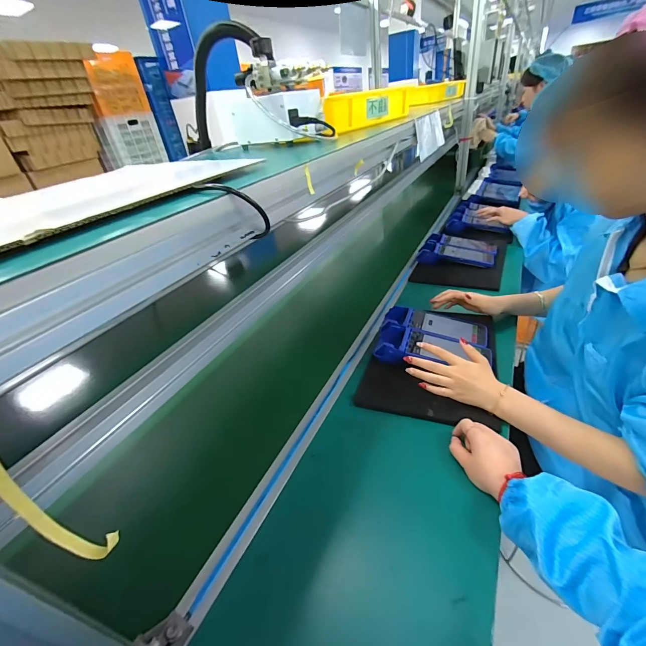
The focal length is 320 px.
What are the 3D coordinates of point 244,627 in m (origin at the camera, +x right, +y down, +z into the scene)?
(-0.093, 0.360, 0.380)

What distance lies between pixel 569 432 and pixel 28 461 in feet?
2.358

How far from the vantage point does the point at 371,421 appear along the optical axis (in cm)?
58.9

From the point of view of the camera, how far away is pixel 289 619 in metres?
0.387

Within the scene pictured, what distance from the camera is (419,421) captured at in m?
0.575

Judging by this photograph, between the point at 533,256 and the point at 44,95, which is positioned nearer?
the point at 533,256

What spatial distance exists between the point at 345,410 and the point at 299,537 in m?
0.225

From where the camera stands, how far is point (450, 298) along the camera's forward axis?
2.434ft

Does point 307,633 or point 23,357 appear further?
point 307,633

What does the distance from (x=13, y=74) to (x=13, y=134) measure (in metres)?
0.304

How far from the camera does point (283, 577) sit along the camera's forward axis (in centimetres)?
41.8

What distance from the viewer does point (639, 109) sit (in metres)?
0.367

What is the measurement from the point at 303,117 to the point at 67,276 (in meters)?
0.568

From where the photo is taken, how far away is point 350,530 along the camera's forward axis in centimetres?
45.2

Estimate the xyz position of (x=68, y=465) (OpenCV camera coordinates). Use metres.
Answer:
(-0.276, 0.155, 0.348)

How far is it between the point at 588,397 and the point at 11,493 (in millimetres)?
752

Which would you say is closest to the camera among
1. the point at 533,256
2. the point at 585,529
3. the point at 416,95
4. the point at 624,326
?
the point at 585,529

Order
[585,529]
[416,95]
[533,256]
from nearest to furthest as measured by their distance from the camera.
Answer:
[585,529]
[533,256]
[416,95]

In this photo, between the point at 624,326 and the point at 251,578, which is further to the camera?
the point at 624,326

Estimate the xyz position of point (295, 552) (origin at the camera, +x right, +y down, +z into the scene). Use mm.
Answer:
(-37, 312, 437)

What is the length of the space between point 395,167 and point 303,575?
1.771 metres

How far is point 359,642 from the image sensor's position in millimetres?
364

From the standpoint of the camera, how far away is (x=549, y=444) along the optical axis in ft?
1.704
